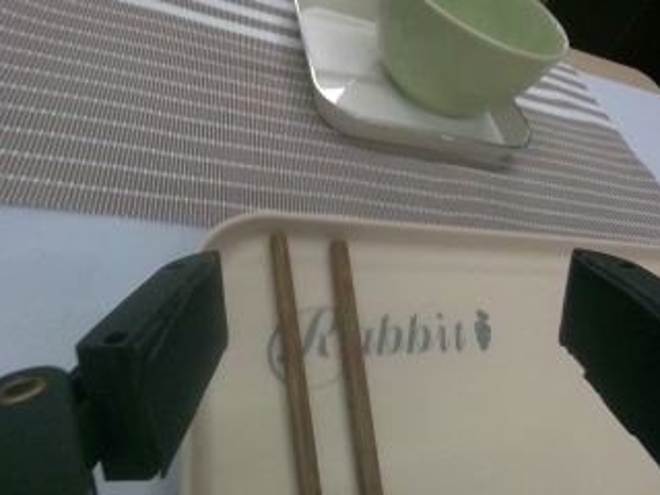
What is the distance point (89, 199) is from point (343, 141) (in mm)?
128

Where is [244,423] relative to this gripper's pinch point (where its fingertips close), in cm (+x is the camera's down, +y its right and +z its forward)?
(4.8, -4.2, 2.9)

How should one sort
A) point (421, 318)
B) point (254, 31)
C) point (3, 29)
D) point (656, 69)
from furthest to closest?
1. point (656, 69)
2. point (254, 31)
3. point (3, 29)
4. point (421, 318)

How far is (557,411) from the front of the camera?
0.605 feet

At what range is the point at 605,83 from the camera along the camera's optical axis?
1.464 feet

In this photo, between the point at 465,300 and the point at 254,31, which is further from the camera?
the point at 254,31

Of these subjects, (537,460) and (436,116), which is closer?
(537,460)

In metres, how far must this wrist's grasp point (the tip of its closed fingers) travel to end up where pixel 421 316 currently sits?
0.08

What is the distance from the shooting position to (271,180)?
0.21 meters

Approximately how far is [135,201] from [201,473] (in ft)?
0.35

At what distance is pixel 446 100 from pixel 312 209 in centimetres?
11.9

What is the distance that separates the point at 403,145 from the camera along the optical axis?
25.8 cm

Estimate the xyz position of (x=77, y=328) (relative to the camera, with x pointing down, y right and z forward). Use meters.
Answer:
(0.026, -0.080, 0.146)

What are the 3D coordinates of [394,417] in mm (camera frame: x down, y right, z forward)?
(61, 24, 160)

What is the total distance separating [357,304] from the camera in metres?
0.18

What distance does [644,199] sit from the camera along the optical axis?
326 millimetres

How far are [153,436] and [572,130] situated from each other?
0.38m

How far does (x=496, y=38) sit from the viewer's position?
0.31 metres

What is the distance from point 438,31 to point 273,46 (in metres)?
0.10

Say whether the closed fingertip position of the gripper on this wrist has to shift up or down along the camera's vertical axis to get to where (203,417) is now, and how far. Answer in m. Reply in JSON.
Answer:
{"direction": "down", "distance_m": 0.045}

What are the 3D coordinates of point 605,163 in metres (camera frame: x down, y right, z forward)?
(-0.065, 0.215, 0.337)

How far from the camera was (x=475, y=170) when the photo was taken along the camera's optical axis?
27.3 cm

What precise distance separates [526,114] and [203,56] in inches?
9.57

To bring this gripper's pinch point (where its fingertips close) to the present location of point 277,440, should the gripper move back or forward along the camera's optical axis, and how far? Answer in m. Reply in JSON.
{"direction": "forward", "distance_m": 0.030}

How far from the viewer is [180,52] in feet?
0.80

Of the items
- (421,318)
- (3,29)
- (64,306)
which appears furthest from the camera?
(3,29)
